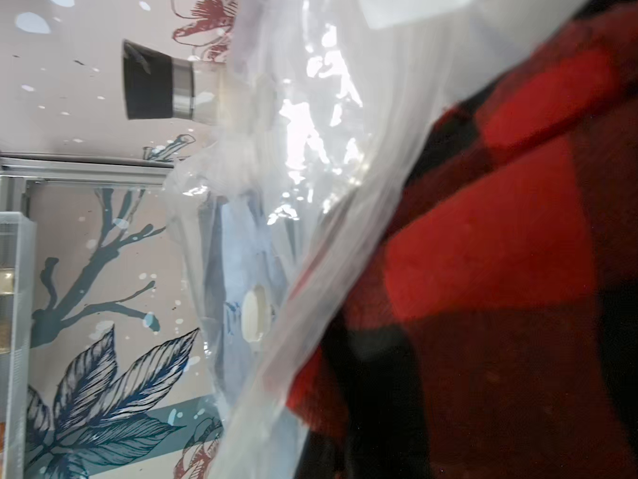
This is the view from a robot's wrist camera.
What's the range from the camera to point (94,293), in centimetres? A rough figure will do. 66 centimetres from the camera.
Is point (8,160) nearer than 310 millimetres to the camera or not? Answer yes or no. No.
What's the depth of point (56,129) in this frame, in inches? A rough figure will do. 22 inches.
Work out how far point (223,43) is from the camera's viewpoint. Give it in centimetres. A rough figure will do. I'd estimate 43 centimetres.
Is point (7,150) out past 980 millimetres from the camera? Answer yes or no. No.
